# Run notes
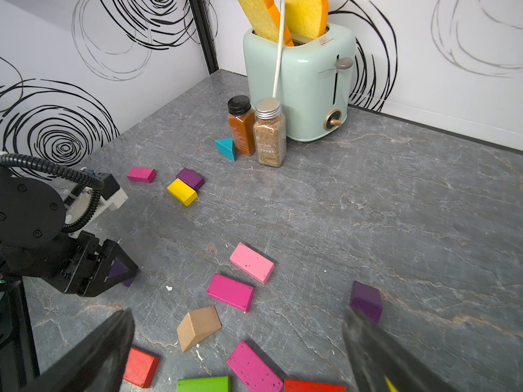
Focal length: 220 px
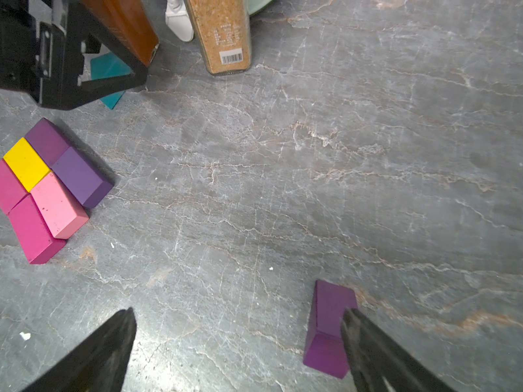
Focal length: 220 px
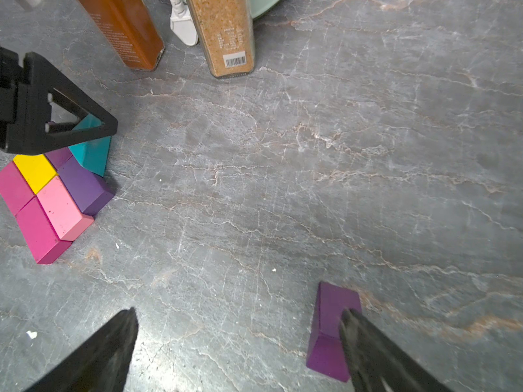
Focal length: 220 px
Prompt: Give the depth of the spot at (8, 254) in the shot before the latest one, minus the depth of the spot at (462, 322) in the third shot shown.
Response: 0.026 m.

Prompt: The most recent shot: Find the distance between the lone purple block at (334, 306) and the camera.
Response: ~0.164 m.

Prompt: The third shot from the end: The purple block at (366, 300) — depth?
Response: ~0.263 m.

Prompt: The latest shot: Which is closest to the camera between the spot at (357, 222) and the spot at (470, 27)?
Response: The spot at (357, 222).

